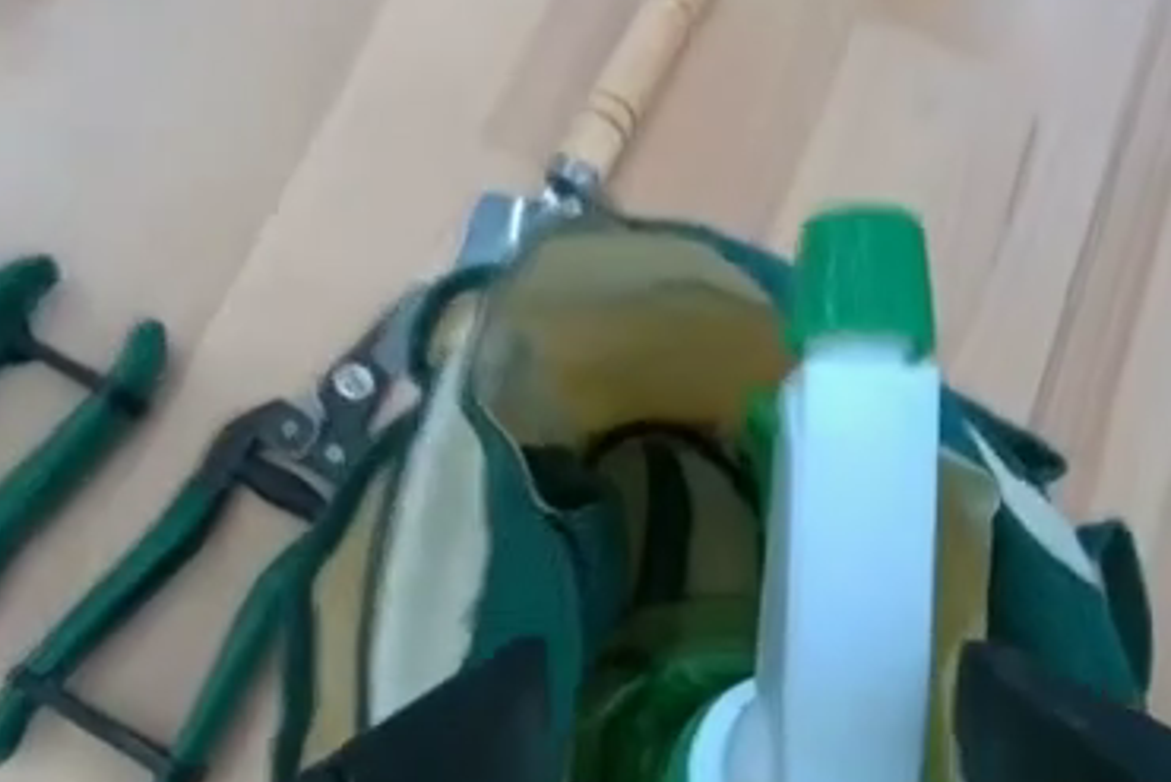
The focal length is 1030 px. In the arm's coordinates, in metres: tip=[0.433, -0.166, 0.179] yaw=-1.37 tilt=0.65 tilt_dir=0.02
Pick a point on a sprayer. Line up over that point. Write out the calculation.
Sprayer: at (830, 685)
Spot straight below the gripper: (749, 682)
Gap right in the picture ≈ 0.007 m
Gap up in the picture ≈ 0.000 m
Picture right, in the arm's axes = (cos(yaw), sin(yaw)) = (cos(-1.37), sin(-1.37)) = (0.199, -0.980)
Picture up, in the arm's axes = (-sin(yaw), cos(yaw)) = (0.980, 0.199)
Move = gap right × picture right + gap up × picture up = 0.007 × (0.199, -0.980) + 0.000 × (0.980, 0.199) = (0.001, -0.007) m
Goal = tip + move = (0.433, -0.166) + (0.001, -0.007) = (0.434, -0.173) m
Length of the move = √(0.001² + (-0.007)²) = 0.007 m
Already lined up (within 0.02 m)? 0.007 < 0.02, so yes
